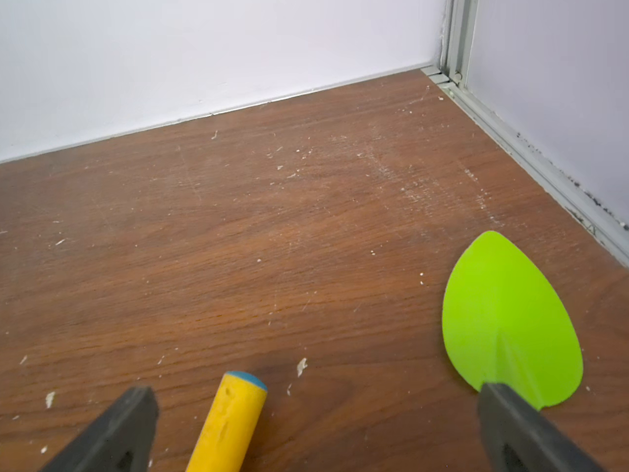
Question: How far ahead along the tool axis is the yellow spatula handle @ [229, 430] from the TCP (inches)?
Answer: 1.8 in.

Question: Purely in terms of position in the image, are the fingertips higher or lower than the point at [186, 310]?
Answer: Lower.

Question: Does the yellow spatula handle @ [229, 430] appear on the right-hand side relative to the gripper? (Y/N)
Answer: N.

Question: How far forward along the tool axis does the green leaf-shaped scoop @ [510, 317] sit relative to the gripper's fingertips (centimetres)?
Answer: 10.7 cm.

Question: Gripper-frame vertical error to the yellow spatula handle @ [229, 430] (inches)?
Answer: 3.7 in down.

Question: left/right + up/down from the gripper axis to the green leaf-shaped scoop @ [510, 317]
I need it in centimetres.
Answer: 14.0 cm to the right / 7.6 cm down.

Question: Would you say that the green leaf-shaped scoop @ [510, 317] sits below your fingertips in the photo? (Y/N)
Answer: N.

